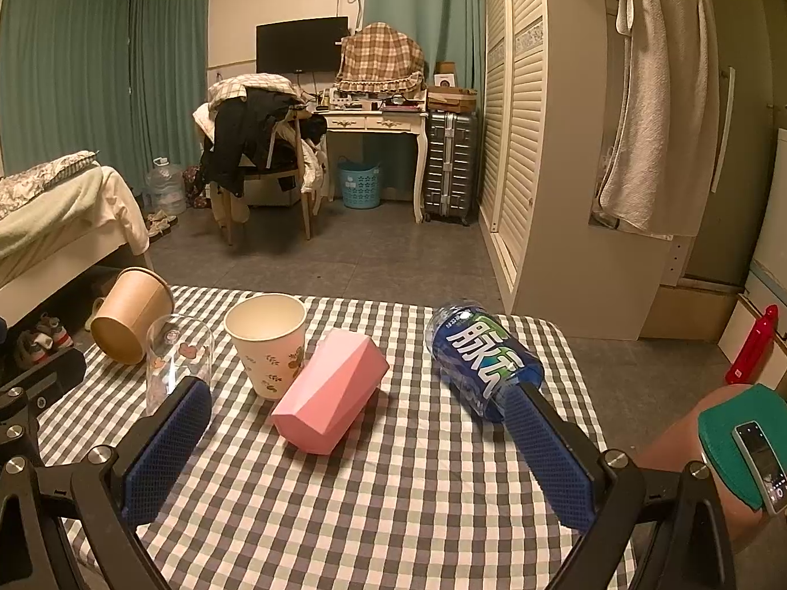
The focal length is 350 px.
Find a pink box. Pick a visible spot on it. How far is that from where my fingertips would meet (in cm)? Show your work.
Where the fingertips would meet: at (361, 376), depth: about 12.9 cm
Pink box: at (335, 384), depth: about 25.8 cm
Forward = object depth - fingertip depth = 25.8 - 12.9 = 12.9 cm
Right of the fingertips: about -1.8 cm
Down from the fingertips: about 4.3 cm
Distance = sqrt(forward^2 + right^2 + down^2) = sqrt(12.9^2 + (-1.8)^2 + 4.3^2) = 13.7 cm
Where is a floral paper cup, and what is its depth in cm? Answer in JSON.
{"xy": [268, 343], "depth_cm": 26.5}
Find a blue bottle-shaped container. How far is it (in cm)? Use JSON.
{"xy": [478, 356], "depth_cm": 27.2}
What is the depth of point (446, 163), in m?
2.033
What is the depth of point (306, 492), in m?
0.224
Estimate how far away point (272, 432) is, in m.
0.274
